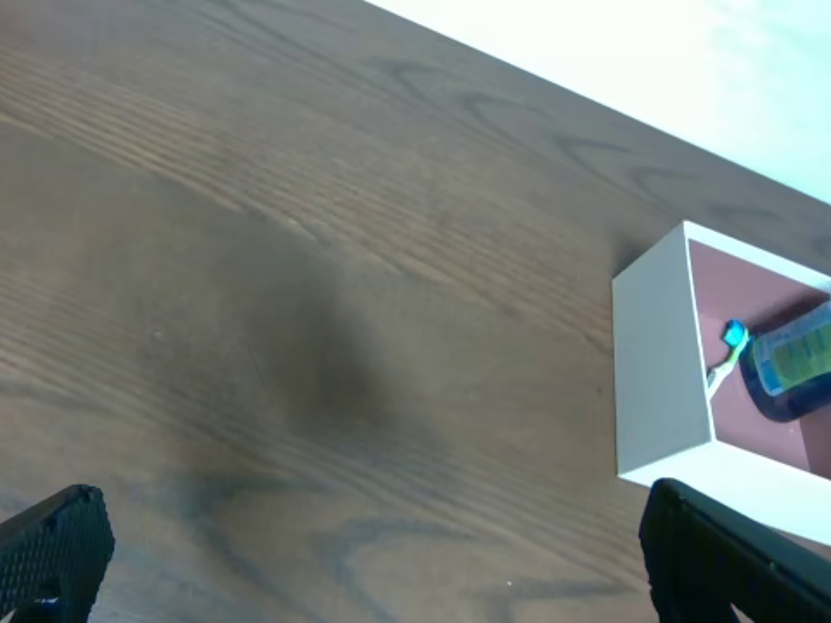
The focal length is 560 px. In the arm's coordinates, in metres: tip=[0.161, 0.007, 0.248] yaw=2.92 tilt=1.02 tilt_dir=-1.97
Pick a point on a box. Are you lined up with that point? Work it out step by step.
Box: at (691, 440)
Where the gripper would land if it went straight down: (225, 604)
Error right in the image ≈ 0.277 m
Error up in the image ≈ 0.097 m
Image right, in the arm's axes = (cos(yaw), sin(yaw)) = (cos(2.92), sin(2.92)) = (-0.976, 0.220)
Image up, in the arm's axes = (-sin(yaw), cos(yaw)) = (-0.220, -0.976)
Move = error right × image right + error up × image up = 0.277 × (-0.976, 0.220) + 0.097 × (-0.220, -0.976) = (-0.292, -0.034) m
Goal = tip + move = (0.161, 0.007) + (-0.292, -0.034) = (-0.131, -0.027) m
Distance to move = √((-0.292)² + (-0.034)²) = 0.294 m
Lined up (within 0.02 m)? 0.294 ≥ 0.02, so no
